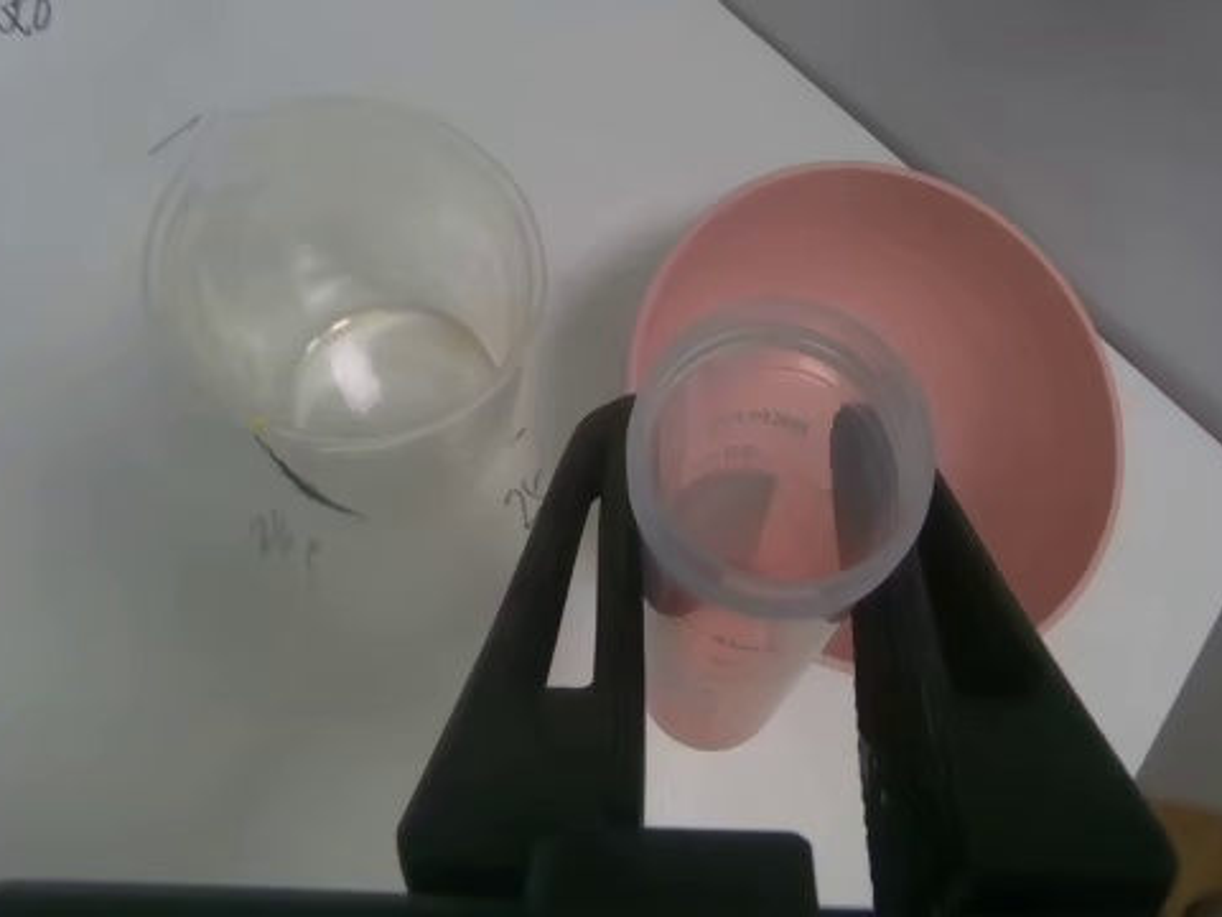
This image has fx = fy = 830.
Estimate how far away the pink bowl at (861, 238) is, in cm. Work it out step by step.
True size ≈ 14.4 cm
Opposite edges: (694, 227), (1119, 478)
Size in the image = √((1119 − 694)² + (478 − 227)²) = 494 px
Depth = focal length × true size ÷ size in the image = 830 × 14.4 ÷ 494 = 24.2 cm
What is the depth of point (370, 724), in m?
0.25
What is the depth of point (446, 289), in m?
0.28
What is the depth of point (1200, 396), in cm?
34.0
